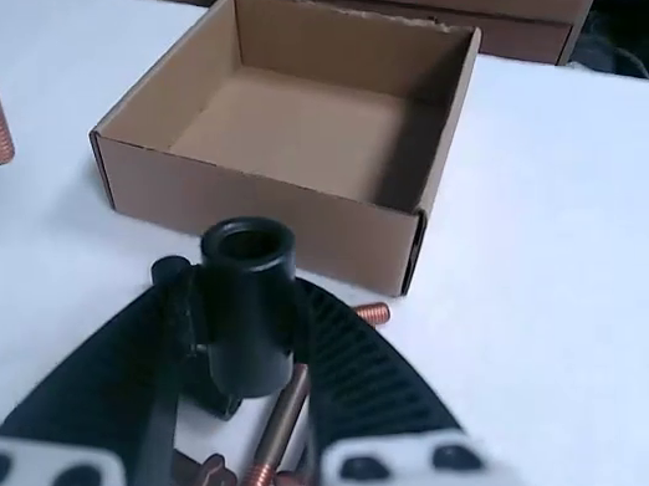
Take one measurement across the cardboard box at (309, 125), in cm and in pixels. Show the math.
True span ≈ 15.7 cm
Endpoints: (143, 77), (443, 165)
Span in pixels = √((443 − 143)² + (165 − 77)²) = 313 px
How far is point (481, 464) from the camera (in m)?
0.08
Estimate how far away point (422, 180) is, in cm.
30.6
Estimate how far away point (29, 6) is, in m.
0.47
